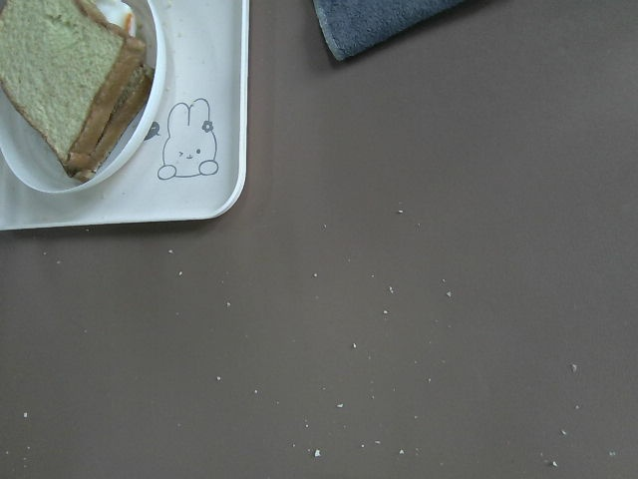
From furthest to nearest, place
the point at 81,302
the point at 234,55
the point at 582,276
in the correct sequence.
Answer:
the point at 81,302 → the point at 234,55 → the point at 582,276

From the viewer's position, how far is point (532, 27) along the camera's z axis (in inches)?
10.88

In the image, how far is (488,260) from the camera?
0.275 m

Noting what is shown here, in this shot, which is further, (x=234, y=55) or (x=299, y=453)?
(x=234, y=55)

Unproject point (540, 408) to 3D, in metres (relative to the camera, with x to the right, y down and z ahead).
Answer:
(0.123, 0.095, 0.257)

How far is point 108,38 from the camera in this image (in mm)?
349

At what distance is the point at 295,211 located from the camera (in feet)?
1.080

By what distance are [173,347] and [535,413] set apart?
25.7cm

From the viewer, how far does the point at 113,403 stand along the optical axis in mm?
381

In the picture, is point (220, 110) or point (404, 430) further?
point (220, 110)

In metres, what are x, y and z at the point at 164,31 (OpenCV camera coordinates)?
(-0.132, -0.176, 0.392)

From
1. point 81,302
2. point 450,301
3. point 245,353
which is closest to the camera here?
point 450,301

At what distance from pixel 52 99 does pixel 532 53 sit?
36.0cm

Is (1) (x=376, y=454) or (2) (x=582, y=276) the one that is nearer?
(2) (x=582, y=276)

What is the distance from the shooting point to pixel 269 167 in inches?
13.42

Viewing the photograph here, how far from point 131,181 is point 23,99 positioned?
11.4 centimetres

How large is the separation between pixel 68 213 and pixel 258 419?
0.841 feet

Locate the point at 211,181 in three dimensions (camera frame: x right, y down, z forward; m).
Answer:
(-0.084, -0.044, 0.359)

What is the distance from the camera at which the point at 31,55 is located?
0.380 m

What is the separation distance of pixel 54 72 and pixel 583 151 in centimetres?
39.0

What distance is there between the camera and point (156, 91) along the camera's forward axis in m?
0.377

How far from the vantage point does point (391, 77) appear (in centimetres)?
30.9

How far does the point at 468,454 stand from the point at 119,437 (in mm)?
274
